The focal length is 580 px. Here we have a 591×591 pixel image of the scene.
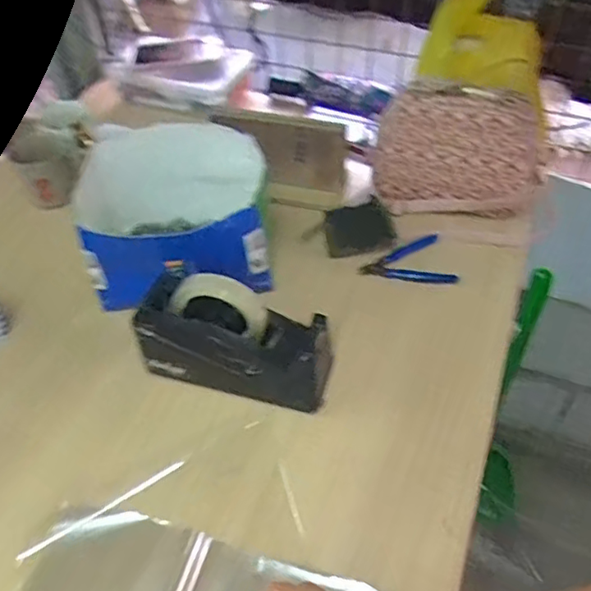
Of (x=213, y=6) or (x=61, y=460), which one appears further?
(x=213, y=6)

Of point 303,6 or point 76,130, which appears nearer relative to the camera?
point 76,130

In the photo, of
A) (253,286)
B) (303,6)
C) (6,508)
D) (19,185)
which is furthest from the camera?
(303,6)

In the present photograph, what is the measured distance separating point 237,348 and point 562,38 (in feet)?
2.312

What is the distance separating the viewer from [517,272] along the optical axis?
0.780 metres

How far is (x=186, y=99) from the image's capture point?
1.056 meters

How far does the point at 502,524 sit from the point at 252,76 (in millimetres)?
1192

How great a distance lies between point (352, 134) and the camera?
1099mm

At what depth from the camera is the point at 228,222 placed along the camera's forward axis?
63.6 centimetres

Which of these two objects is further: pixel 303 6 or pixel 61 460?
pixel 303 6

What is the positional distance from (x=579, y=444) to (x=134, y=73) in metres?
1.363

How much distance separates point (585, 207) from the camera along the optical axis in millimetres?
1025

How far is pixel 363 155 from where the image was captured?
958mm

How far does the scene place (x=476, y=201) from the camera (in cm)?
83.4

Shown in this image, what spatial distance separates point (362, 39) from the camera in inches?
40.31

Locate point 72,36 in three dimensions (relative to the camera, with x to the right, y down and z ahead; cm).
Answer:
(-45.7, -53.1, 119.7)

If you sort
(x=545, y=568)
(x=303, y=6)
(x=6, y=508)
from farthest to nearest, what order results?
(x=545, y=568)
(x=303, y=6)
(x=6, y=508)

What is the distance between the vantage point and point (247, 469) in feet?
1.931

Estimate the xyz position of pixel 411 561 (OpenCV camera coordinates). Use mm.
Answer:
(106, 243, 533)

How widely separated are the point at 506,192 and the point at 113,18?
862 millimetres

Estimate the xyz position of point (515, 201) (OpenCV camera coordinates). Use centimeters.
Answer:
(31.0, -13.2, 82.1)

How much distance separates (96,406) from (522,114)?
65.0 centimetres

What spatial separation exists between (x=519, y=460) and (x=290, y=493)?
126.1 cm
